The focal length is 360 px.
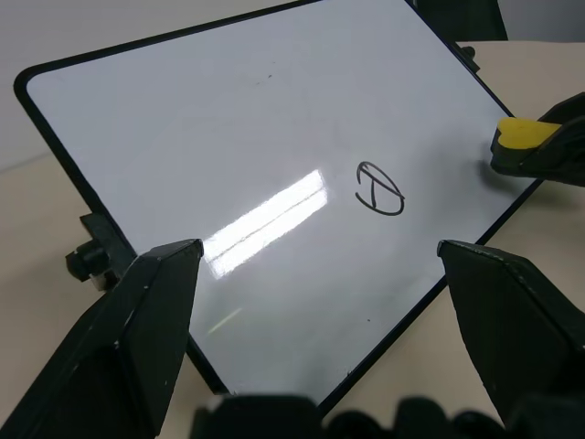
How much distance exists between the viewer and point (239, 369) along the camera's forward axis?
146 millimetres

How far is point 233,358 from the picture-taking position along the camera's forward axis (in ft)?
0.481

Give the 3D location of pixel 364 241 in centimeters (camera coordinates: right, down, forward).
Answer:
(3.7, 1.0, 18.8)

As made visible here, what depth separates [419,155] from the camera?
22.7cm

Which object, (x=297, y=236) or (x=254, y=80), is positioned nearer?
(x=297, y=236)

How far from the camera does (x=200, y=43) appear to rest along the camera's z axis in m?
0.205

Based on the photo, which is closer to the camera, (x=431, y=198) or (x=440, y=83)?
(x=431, y=198)

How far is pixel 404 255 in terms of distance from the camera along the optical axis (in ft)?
0.633

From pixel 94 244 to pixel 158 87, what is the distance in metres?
0.089

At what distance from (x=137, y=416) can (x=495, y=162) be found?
0.223 metres

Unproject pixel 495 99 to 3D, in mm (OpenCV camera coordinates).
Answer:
(161, -98, 284)

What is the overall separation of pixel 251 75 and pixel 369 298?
14.0 cm

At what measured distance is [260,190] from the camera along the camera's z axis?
0.181m

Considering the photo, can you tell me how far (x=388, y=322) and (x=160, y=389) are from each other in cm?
12.6

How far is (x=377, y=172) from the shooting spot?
0.211 meters

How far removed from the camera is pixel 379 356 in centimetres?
16.6

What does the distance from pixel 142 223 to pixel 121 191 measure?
0.057 ft

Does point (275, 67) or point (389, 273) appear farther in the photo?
point (275, 67)

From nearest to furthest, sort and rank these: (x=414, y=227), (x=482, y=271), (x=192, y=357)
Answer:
1. (x=482, y=271)
2. (x=192, y=357)
3. (x=414, y=227)

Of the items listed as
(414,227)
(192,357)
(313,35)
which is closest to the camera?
(192,357)

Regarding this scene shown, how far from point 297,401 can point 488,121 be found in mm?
280

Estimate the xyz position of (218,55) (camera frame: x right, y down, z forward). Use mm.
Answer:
(-42, -96, 206)

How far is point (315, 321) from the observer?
16.4 cm
